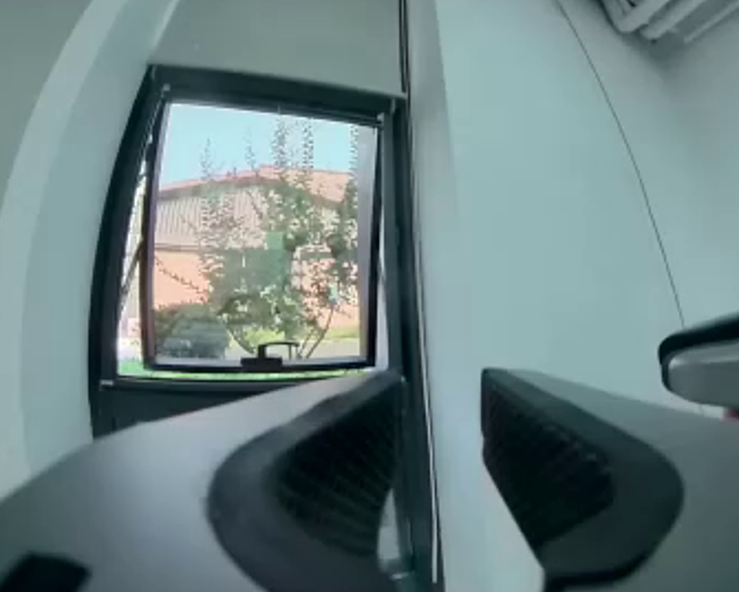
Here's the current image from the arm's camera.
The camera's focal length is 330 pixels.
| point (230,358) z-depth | 0.993 metres |
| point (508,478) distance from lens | 0.091 metres |
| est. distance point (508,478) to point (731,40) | 2.141 metres |
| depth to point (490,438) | 0.103 metres |
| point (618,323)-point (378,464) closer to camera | point (378,464) |
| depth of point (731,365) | 0.100 metres |
